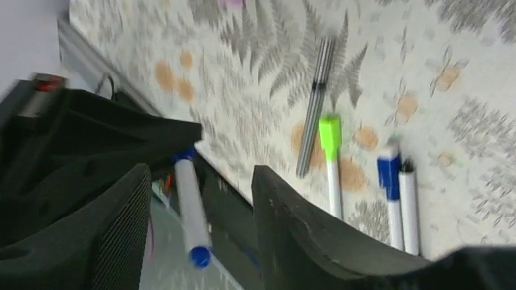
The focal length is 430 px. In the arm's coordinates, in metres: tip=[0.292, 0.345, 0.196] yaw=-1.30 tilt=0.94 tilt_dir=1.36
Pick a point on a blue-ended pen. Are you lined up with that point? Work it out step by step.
Blue-ended pen: pixel (389, 153)
Going straight down, the gripper lands at: (455, 45)
Gap right in the picture ≈ -0.025 m
Gap up in the picture ≈ -0.089 m
Picture right, in the arm's axes = (cos(yaw), sin(yaw)) = (cos(-1.30), sin(-1.30)) = (0.267, -0.964)
Picture up, in the arm's axes = (-sin(yaw), cos(yaw)) = (0.964, 0.267)
Move = gap right × picture right + gap up × picture up = -0.025 × (0.267, -0.964) + (-0.089) × (0.964, 0.267) = (-0.092, 0.000) m
Target = tip + move = (0.292, 0.345) + (-0.092, 0.000) = (0.200, 0.345) m
Length of the move = √((-0.092)² + 0.000²) = 0.092 m
Lined up (within 0.02 m)? 0.092 ≥ 0.02, so no
